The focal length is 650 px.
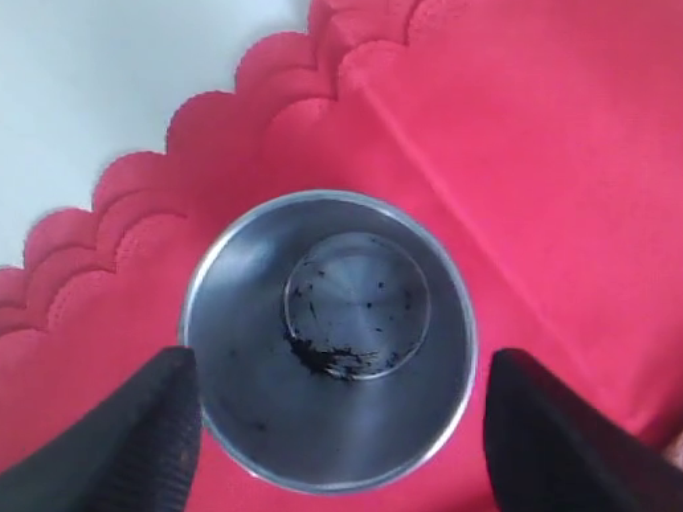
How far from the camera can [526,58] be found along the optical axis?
0.762 ft

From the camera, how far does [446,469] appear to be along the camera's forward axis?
244 mm

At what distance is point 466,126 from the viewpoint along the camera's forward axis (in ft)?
0.776

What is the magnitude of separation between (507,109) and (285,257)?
9.7 cm

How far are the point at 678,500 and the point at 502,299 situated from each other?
167mm

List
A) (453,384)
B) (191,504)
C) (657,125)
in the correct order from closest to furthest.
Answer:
(453,384)
(657,125)
(191,504)

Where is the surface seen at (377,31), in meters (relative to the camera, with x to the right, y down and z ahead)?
(0.014, -0.084, 0.240)

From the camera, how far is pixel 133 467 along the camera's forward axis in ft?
0.287

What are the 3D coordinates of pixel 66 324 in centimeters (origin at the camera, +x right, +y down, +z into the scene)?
(-11.0, 2.7, 26.5)

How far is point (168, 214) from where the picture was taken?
10.16 inches

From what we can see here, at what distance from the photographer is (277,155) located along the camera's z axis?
248 millimetres

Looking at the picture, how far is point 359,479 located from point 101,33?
8.01 inches

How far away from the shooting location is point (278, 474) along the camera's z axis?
17.2 cm

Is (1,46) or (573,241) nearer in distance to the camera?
(573,241)

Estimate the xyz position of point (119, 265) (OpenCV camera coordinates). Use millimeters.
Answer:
(-88, 4, 261)

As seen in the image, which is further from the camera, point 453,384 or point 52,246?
point 52,246

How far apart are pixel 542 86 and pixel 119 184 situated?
0.550 ft

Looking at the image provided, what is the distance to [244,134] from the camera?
0.827 ft

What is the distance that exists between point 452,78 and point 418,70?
0.041 ft

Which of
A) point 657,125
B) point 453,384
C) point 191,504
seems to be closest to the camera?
point 453,384

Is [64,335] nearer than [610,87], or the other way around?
[610,87]

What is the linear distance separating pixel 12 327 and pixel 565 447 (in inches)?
9.58

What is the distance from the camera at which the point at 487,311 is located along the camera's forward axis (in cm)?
24.0
